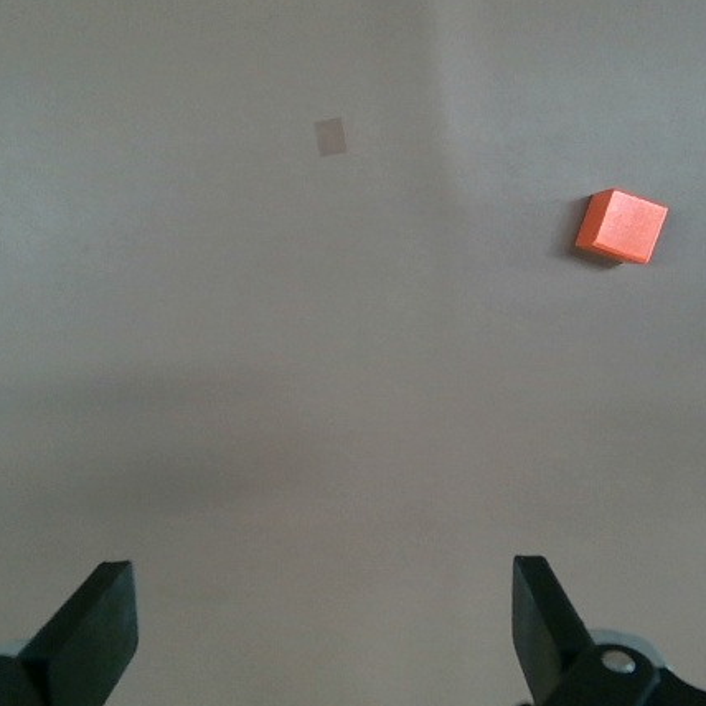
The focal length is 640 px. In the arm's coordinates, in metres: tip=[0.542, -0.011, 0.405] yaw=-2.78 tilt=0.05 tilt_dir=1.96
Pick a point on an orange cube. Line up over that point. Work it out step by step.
Orange cube: at (621, 223)
Going straight down, the gripper lands at: (356, 337)
Offset right in the picture: about 0.217 m
Offset up in the picture: about 0.096 m
Picture right, in the arm's axes = (cos(yaw), sin(yaw)) = (cos(-2.78), sin(-2.78)) = (-0.935, -0.354)
Picture up, in the arm's axes = (-sin(yaw), cos(yaw)) = (0.354, -0.935)
Move = offset right * picture right + offset up * picture up = 0.217 * (-0.935, -0.354) + 0.096 * (0.354, -0.935) = (-0.169, -0.167) m
New position = tip + move = (0.542, -0.011) + (-0.169, -0.167) = (0.373, -0.178) m
Distance to move = sqrt((-0.169)^2 + (-0.167)^2) = 0.238 m
Lined up before moving (within 0.02 m)? 0.238 >= 0.02, so no
